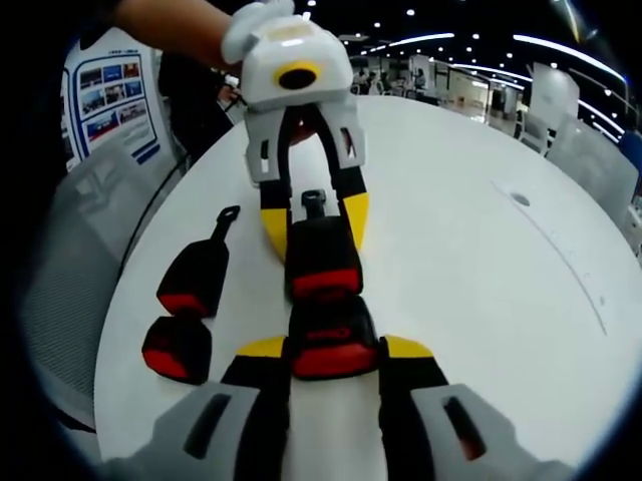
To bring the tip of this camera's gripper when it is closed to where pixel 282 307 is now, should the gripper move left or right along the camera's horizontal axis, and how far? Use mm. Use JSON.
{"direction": "left", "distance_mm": 38}

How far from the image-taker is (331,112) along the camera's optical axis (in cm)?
14.0

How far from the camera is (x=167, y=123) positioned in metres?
1.488

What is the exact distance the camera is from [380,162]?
317 mm

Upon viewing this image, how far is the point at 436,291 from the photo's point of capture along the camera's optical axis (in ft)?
0.485

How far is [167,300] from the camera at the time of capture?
12.4cm

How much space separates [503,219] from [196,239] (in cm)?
38.0

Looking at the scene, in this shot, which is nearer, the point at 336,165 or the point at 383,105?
the point at 336,165

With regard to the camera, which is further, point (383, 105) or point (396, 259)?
point (383, 105)

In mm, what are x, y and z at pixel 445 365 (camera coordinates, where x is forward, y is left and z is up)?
(106, -76, -77)

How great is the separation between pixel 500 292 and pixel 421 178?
0.641ft

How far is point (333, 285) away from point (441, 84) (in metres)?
6.297

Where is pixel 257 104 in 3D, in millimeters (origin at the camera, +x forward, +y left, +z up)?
(110, 46, 92)

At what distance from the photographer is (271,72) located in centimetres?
8.7

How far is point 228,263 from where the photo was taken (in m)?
0.187

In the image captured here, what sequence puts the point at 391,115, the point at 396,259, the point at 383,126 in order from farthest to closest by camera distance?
1. the point at 391,115
2. the point at 383,126
3. the point at 396,259

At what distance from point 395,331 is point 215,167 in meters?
0.452

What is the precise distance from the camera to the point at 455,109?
12.536 feet

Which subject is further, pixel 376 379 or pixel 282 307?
pixel 282 307

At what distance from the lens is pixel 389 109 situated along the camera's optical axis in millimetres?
752

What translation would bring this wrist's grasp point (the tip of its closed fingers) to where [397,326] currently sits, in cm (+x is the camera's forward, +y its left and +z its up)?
(0.7, -4.3, 0.7)

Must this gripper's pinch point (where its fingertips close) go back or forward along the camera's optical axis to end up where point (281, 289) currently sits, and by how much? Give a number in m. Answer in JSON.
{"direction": "forward", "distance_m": 0.038}

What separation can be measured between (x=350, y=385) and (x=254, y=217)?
19.9cm

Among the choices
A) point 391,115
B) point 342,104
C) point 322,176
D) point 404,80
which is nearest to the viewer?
point 342,104

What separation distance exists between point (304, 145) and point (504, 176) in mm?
414

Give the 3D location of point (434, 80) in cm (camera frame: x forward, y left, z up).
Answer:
(374.7, -278.5, 433.3)

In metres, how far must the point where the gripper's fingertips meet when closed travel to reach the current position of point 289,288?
0.059
